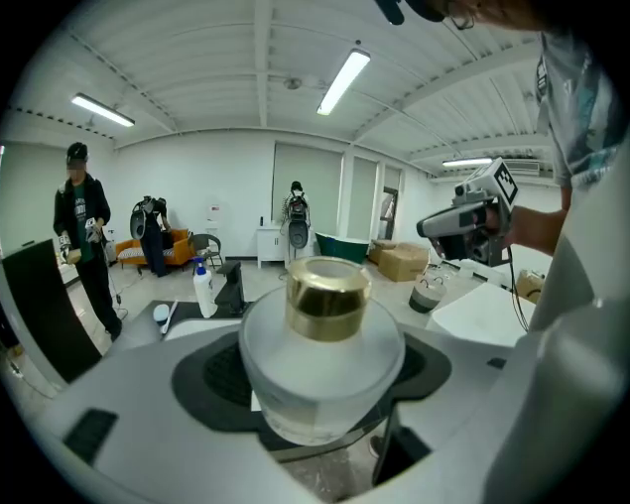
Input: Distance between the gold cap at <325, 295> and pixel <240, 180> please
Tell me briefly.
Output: approx 3.18 meters
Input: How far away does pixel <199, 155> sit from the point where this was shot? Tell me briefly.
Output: 2.16 meters or so.
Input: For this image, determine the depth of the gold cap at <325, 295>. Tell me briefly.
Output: Roughly 0.06 meters from the viewpoint.
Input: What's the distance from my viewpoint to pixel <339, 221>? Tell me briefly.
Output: Approximately 3.39 meters.
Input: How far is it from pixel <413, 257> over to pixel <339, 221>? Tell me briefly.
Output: About 1.73 meters, straight-line.
